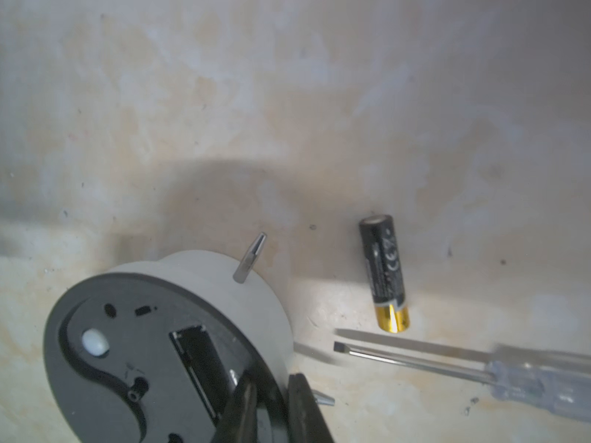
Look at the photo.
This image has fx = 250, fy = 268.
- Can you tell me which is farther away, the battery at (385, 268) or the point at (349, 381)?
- the point at (349, 381)
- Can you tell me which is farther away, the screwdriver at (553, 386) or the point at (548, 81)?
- the screwdriver at (553, 386)
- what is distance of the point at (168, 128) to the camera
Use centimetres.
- 12.4 cm
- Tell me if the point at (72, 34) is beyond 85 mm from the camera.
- yep
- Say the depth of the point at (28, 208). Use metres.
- 0.152 m
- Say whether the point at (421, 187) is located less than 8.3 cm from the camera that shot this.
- nope
